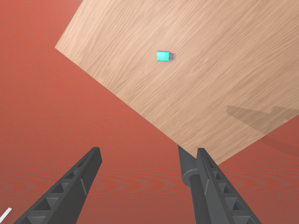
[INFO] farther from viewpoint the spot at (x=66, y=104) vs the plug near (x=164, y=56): spot at (x=66, y=104)
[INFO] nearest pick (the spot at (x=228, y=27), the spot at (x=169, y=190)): spot at (x=228, y=27)
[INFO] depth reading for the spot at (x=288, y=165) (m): 1.67
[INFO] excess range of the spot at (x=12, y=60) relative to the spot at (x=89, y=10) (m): 1.03
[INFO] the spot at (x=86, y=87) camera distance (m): 1.41
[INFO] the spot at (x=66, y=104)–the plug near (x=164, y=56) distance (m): 1.41
